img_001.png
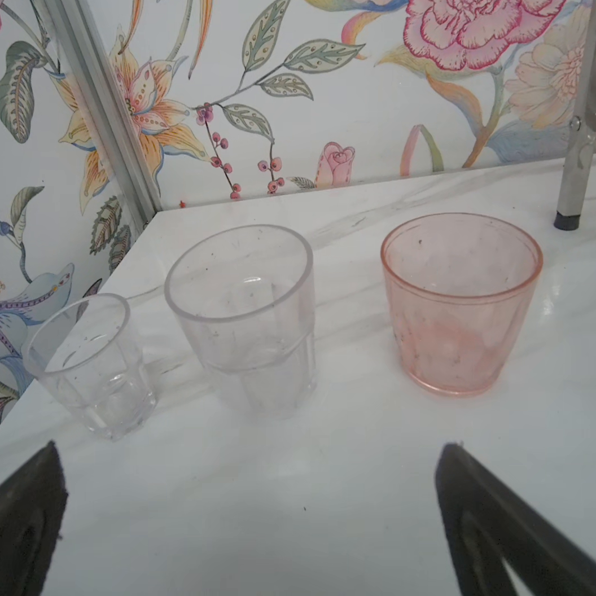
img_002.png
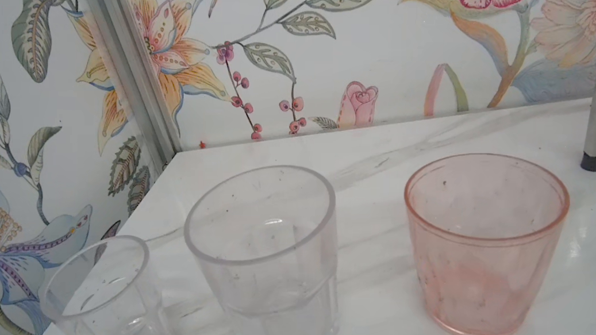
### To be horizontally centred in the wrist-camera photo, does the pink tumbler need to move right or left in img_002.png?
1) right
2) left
2

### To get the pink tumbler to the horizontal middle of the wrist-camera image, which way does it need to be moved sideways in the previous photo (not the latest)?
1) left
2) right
1

